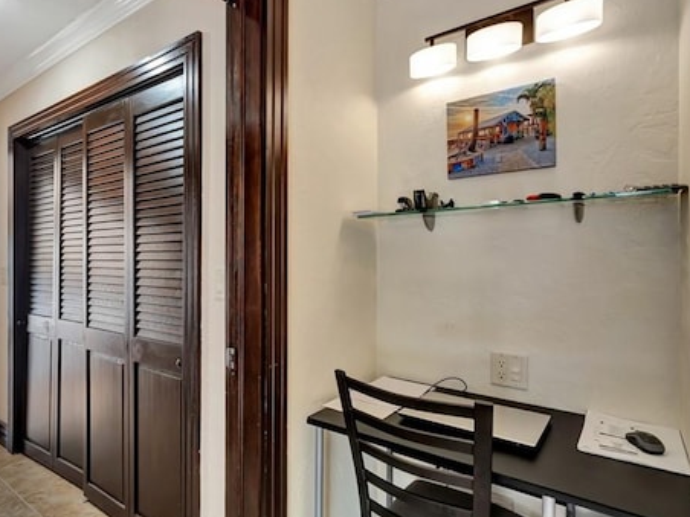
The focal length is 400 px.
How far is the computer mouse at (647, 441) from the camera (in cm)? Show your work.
Edges: (626, 432), (664, 454)
Physical size ≈ 12.2 cm
Apparent size = √((664 − 626)² + (454 − 432)²) = 44 px
Depth = focal length × physical size ÷ apparent size = 400 × 12.2 ÷ 44 = 110.9 cm
